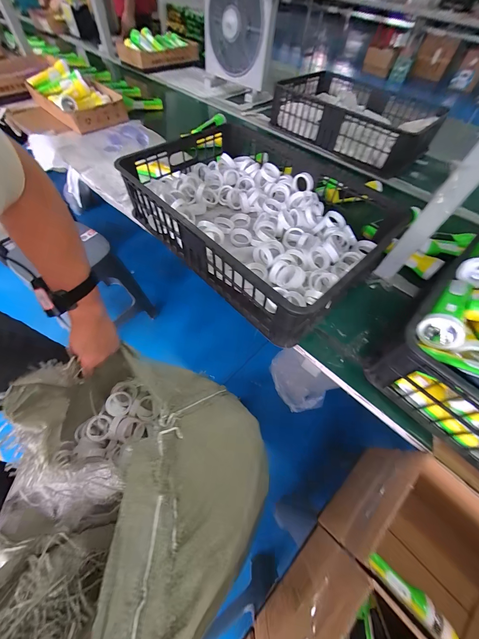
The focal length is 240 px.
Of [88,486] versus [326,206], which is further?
[326,206]

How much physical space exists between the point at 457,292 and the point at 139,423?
667mm

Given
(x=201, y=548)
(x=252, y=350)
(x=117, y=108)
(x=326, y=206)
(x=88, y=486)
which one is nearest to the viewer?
(x=201, y=548)

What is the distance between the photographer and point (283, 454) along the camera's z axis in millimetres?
1021

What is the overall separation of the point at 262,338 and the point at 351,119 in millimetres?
970

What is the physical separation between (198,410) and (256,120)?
1192 millimetres

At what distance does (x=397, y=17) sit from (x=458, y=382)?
8.578 feet

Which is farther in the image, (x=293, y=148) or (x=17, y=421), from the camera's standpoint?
(x=293, y=148)

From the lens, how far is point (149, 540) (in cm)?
27.0

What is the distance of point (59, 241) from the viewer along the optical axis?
0.354 metres

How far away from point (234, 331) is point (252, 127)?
39.88 inches

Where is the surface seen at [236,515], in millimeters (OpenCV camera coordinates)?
(-5, 290, 358)

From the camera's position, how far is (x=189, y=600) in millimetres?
271

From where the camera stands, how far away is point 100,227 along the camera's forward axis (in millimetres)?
1284

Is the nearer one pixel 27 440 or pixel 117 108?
pixel 27 440

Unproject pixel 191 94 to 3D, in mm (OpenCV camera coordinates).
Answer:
(-231, -1079, 1157)

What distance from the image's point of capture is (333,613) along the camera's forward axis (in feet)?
1.067

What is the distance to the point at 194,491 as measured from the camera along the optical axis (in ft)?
1.190

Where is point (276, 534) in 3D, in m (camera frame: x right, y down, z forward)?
(0.133, 0.780, 0.875)

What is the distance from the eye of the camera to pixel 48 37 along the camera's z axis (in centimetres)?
141.9

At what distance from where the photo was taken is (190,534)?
320 mm

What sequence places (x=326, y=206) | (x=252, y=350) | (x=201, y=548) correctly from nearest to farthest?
(x=201, y=548)
(x=326, y=206)
(x=252, y=350)

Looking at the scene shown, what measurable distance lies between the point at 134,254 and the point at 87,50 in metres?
1.273
